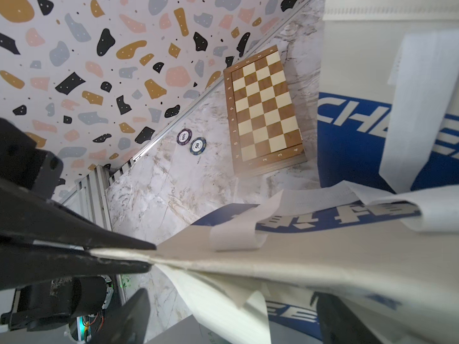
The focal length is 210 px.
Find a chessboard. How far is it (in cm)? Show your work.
Position in the image: (266, 106)
Opposite edges: (228, 119), (292, 104)
Size in pixels = √((292 − 228)² + (119 − 104)²) = 66 px
True size ≈ 11.9 cm
Distance from the camera = focal length × true size ÷ size in pixels = 210 × 11.9 ÷ 66 = 37.9 cm
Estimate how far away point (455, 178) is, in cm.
14.7
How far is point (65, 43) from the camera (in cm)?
39.3
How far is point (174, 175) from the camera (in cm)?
46.2
